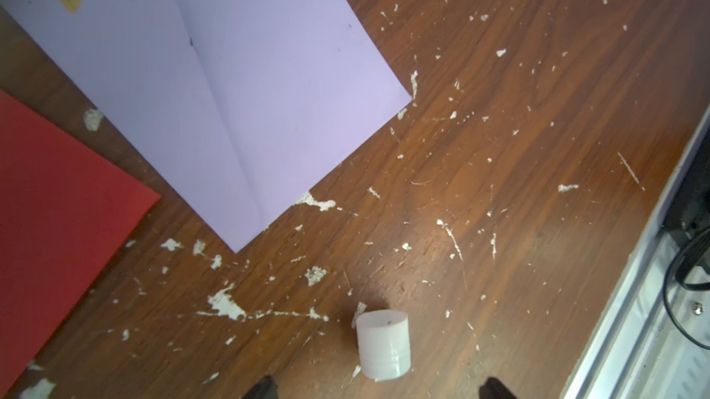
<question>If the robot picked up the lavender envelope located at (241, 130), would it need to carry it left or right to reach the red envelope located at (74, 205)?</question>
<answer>left</answer>
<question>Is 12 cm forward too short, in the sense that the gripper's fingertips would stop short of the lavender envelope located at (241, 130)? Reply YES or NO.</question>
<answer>NO</answer>
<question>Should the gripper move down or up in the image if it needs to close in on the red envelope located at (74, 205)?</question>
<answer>up</answer>
